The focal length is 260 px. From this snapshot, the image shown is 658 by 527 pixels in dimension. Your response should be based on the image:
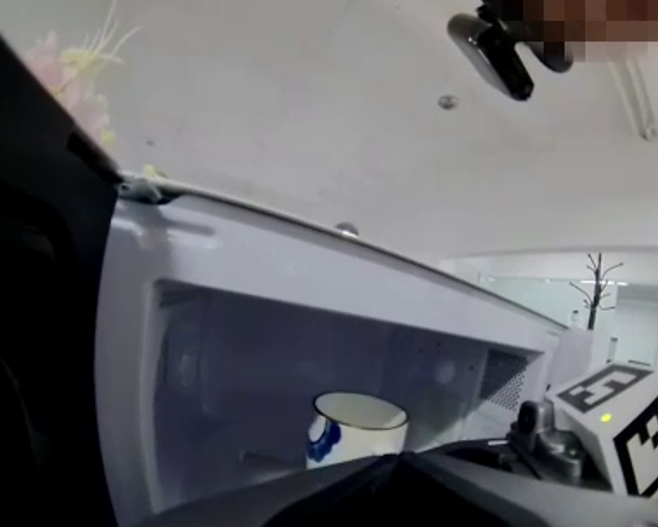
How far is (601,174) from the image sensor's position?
1.90m

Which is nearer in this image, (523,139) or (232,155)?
(523,139)

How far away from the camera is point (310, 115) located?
3.82m

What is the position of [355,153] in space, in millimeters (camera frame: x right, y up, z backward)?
(405, 1889, -4473)

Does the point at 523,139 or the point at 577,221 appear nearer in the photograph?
the point at 577,221

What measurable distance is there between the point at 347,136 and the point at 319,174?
1352 mm

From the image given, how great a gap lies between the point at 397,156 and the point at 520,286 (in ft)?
10.69

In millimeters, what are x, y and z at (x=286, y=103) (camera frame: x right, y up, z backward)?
(-662, 2280, -3664)

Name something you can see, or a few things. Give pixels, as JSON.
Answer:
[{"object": "cup", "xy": [357, 425]}]

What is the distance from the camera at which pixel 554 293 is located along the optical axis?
11.160ft

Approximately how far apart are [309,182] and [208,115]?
2.40 meters

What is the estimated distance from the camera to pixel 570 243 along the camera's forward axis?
2100 millimetres

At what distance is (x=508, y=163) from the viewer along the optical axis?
10.182 feet

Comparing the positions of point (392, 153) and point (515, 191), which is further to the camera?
point (392, 153)

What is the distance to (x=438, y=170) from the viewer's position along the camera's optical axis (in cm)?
424.6

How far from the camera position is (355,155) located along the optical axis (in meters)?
4.51

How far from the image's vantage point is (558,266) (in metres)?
3.35

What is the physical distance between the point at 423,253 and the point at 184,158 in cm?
517.6
